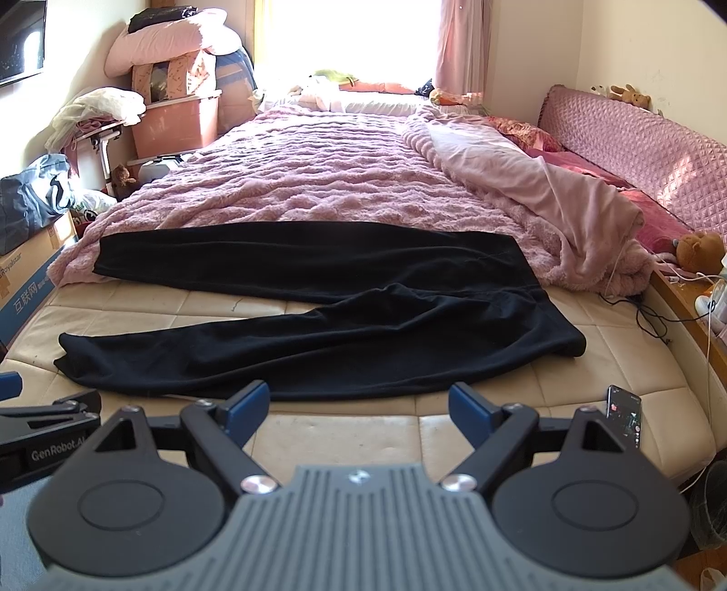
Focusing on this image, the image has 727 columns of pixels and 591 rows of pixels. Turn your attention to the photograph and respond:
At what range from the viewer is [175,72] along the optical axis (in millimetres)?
1356

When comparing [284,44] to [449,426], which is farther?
[284,44]

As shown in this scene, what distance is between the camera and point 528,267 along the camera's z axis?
70.0 cm

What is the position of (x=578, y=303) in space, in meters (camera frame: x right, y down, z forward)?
(0.474, -0.014, 0.656)

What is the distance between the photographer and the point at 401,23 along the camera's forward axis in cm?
184.3

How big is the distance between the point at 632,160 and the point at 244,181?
6.030 ft

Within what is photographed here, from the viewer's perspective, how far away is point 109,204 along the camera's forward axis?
1296mm

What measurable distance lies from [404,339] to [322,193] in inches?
19.54

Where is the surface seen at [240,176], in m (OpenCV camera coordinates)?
(-0.404, -0.423, 0.958)

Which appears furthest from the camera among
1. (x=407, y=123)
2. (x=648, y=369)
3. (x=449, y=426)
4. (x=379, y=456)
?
(x=407, y=123)

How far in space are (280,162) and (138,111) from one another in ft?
3.561

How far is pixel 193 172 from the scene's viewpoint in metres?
1.058

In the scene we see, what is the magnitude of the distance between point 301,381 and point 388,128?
164.7 cm

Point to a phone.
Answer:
(625, 416)

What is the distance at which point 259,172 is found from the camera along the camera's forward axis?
97.6cm

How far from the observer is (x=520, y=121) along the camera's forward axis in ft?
6.244

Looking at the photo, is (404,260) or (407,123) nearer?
(404,260)

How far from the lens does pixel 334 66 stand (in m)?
2.070

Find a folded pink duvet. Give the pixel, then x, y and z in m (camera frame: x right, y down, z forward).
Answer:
[545,191], at (0.463, -0.307, 0.755)
